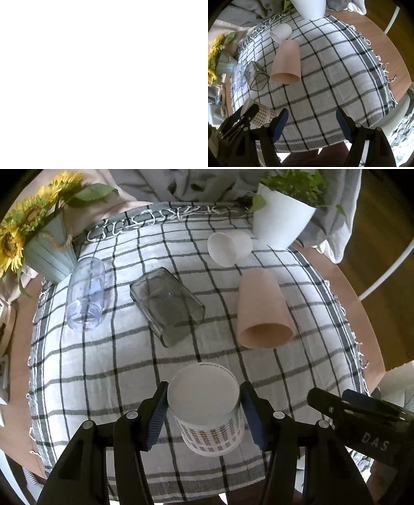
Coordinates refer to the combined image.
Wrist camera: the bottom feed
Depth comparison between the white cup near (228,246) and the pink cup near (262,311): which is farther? white cup
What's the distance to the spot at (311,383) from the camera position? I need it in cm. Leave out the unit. 20.9
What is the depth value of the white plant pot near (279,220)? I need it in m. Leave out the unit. 0.238
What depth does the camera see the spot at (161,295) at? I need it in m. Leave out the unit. 0.180
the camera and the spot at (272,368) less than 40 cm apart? Yes
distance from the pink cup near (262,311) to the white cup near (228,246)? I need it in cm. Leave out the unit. 14.8
